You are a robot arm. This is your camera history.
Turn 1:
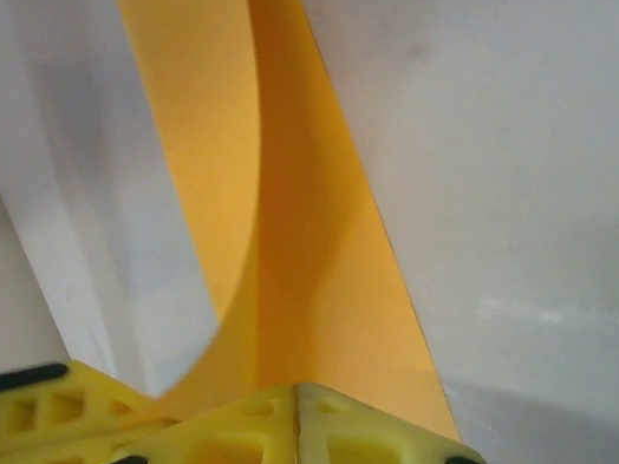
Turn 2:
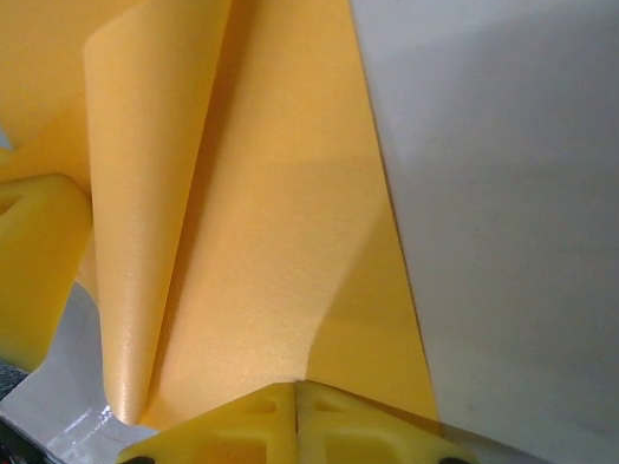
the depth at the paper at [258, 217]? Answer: The z-distance from the camera to the paper at [258, 217] is 7.6 centimetres.
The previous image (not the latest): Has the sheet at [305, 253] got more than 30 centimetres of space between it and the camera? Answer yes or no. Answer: No
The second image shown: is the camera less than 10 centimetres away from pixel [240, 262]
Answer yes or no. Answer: Yes
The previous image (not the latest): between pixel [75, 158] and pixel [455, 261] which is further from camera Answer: Comparing how far pixel [75, 158] and pixel [455, 261] are from the camera, the farther is pixel [75, 158].
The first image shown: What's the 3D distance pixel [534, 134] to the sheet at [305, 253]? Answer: Measured in 3D, the distance from pixel [534, 134] to the sheet at [305, 253] is 8.3 centimetres.
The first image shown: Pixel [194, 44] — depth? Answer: Pixel [194, 44] sits 16.3 centimetres from the camera.
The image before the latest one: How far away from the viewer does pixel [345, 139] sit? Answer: From the lens, pixel [345, 139] is about 12.6 centimetres away.
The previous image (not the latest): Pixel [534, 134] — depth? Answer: Pixel [534, 134] is at a depth of 9.1 centimetres.
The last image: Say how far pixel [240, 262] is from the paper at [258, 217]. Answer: Measured point to point, pixel [240, 262] and the paper at [258, 217] are 1.2 centimetres apart.
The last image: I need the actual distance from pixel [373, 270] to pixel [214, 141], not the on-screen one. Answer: The actual distance between pixel [373, 270] and pixel [214, 141] is close to 3.2 centimetres.
